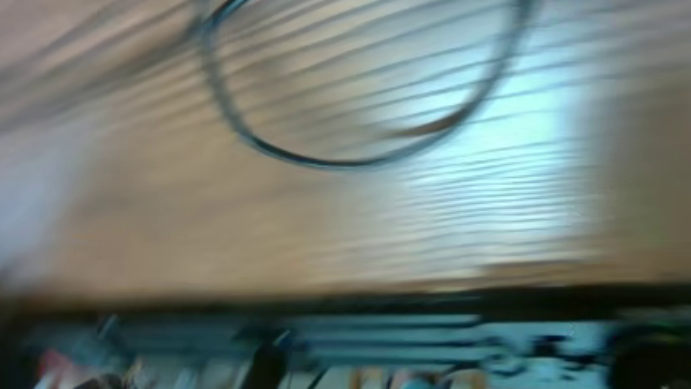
What distance separates pixel (464, 312) from the camera? [metres] Answer in JSON.
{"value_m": 0.298}
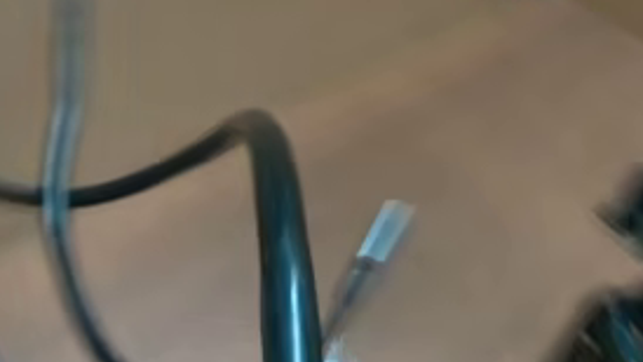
What distance separates pixel (149, 193) from the camera? [metres] Answer in JSON.
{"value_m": 0.774}
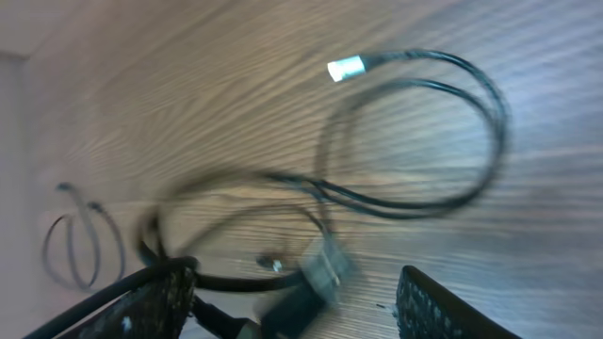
What distance separates pixel (152, 135) from the camera? [metres] Answer in JSON.
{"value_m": 0.445}
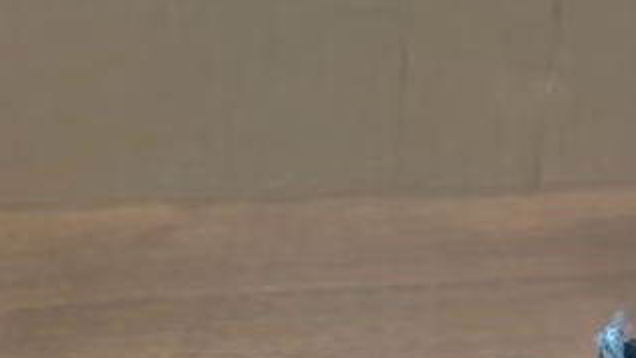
What distance separates pixel (129, 31) from the camera? [metres] Answer in JSON.
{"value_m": 0.581}
